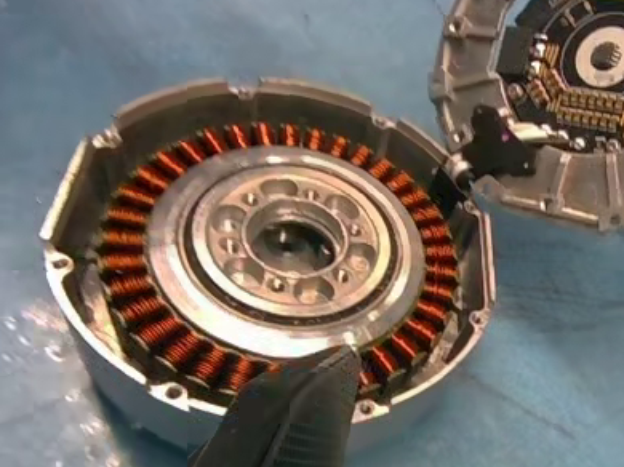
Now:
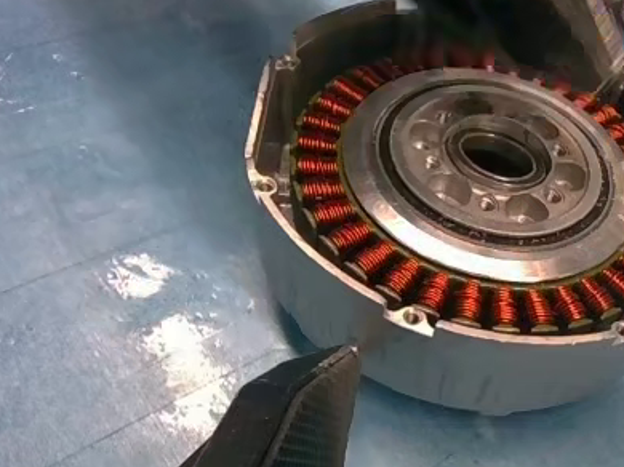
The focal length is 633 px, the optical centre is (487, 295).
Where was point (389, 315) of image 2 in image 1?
[153, 391]
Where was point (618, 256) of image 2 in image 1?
[390, 335]
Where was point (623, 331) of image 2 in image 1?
[366, 410]
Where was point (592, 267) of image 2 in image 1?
[365, 345]
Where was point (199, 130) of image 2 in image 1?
[46, 176]
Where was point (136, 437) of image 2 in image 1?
out of view
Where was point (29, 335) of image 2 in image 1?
out of view
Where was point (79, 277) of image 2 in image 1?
out of view
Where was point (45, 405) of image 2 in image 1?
out of view
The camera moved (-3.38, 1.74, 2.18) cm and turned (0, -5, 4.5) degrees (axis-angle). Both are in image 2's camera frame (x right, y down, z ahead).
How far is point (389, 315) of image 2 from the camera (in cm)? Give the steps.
Match in image 1: (153, 391)
Lens distortion: small
Corrected for the turn = (153, 391) rotated by (0, 5, -4.5) degrees = (229, 410)
Disparity in x = 229 - 389 = -160 px
Pixels from centre = 229 - 487 = -258 px
Depth = (focal length * move right - pixels from centre * move ahead) / disparity = (633 * (-3.38) - (-258) * 2.18) / (-160) = (-2139.54 - (-562.44)) / (-160) = -1577.1 / (-160) = 9.9 cm
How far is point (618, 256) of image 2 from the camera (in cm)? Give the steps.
Match in image 1: (390, 335)
Lens distortion: small
Corrected for the turn = (390, 335) rotated by (0, 5, -4.5) degrees = (449, 340)
Disparity in x = 449 - 618 = -169 px
Pixels from centre = 449 - 487 = -38 px
Depth = (focal length * move right - pixels from centre * move ahead) / disparity = (633 * (-3.38) - (-38) * 2.18) / (-169) = (-2139.54 - (-82.84)) / (-169) = -2056.7 / (-169) = 12.2 cm
